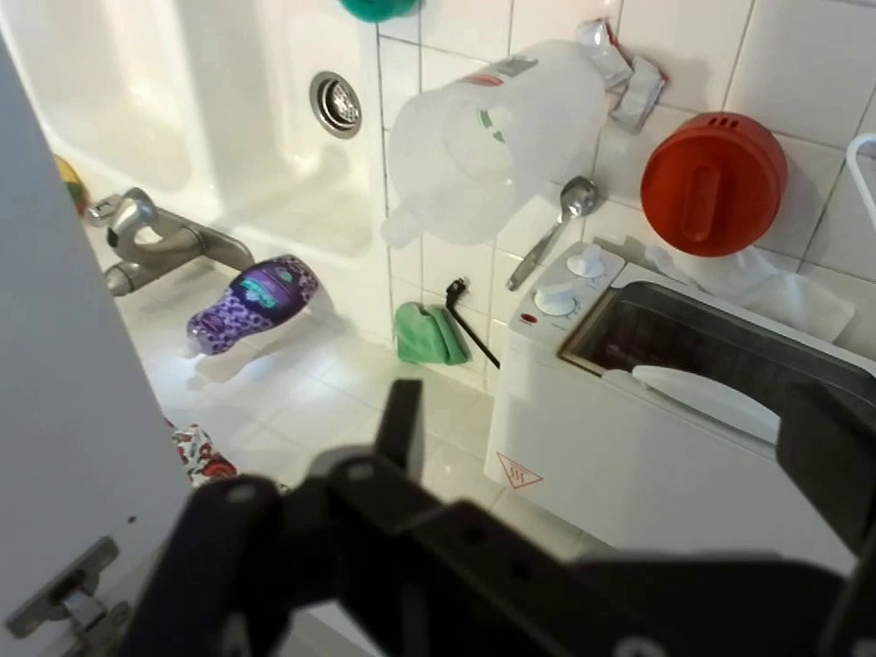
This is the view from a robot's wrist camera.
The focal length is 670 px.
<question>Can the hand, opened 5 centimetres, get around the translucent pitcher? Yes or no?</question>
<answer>no</answer>
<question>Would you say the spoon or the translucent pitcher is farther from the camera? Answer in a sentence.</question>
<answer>My answer is the spoon.</answer>
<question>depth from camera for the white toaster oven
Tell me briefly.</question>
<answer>64.2 centimetres from the camera.</answer>
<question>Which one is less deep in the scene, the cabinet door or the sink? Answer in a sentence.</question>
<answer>The cabinet door is closest.</answer>
